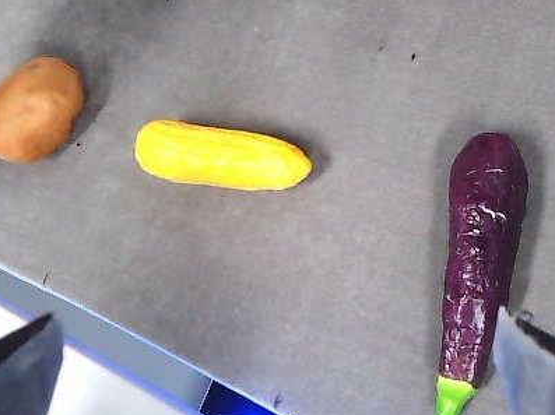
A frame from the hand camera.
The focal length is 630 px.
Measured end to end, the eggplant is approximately 0.152 m.
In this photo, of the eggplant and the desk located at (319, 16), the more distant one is the desk.
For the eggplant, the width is 0.036 m.
